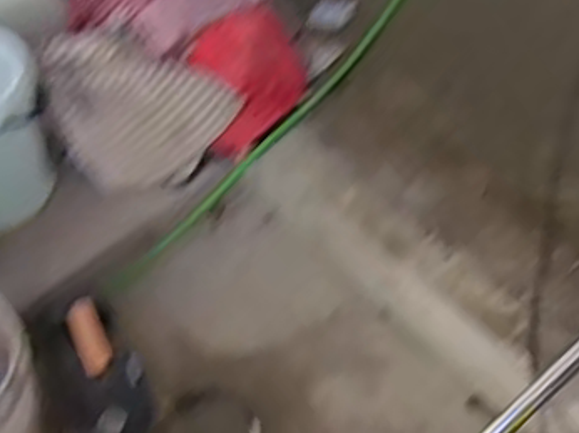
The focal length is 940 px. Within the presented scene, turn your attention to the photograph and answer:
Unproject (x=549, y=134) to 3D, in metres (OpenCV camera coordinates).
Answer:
(0.470, -0.148, 1.731)

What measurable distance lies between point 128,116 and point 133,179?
13.5cm

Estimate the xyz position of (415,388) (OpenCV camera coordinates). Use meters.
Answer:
(0.236, 0.322, 1.755)

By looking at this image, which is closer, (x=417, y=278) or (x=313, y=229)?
(x=417, y=278)

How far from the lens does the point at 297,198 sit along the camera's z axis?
1932 mm

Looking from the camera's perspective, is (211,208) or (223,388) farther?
(211,208)

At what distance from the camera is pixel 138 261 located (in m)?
1.889

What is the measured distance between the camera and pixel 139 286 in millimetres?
1862

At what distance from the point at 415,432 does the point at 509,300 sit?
32.3cm

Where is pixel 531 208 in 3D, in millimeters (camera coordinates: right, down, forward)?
(451, -15, 1778)

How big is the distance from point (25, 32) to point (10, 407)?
803 mm

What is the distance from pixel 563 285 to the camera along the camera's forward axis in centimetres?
158.4

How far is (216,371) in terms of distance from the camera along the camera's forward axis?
171.0 centimetres

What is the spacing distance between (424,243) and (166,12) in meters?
0.749

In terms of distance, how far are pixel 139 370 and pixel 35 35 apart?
730 millimetres

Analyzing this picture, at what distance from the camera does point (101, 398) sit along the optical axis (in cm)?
158.9

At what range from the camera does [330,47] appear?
2091 millimetres

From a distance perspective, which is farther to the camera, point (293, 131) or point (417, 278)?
point (293, 131)

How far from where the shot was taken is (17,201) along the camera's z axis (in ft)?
6.037

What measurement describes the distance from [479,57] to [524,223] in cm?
71.2

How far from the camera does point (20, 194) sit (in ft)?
6.012
